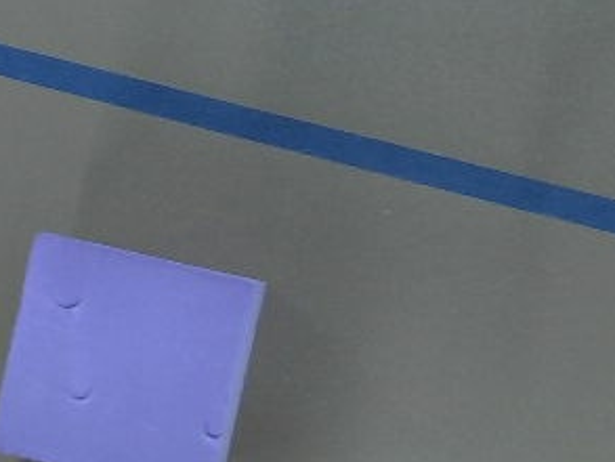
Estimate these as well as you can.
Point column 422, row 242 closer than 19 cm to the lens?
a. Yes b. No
b. No
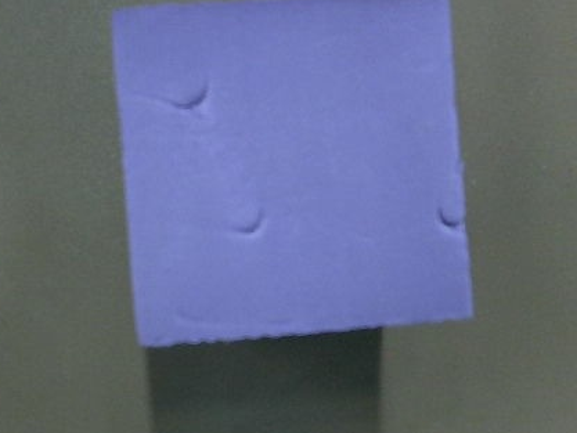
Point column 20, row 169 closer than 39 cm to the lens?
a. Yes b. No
a. Yes
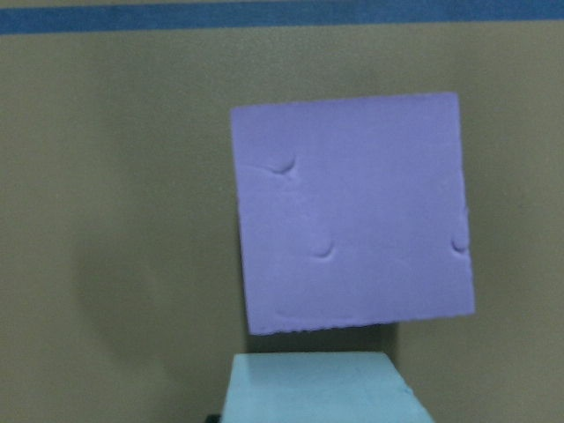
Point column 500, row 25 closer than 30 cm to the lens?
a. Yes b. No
a. Yes
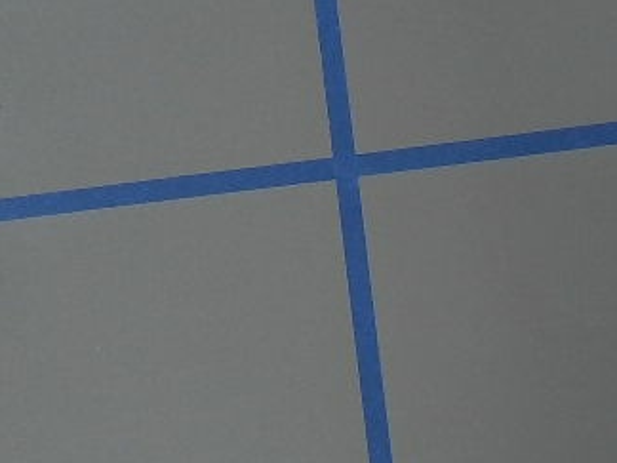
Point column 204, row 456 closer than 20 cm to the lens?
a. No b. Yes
a. No
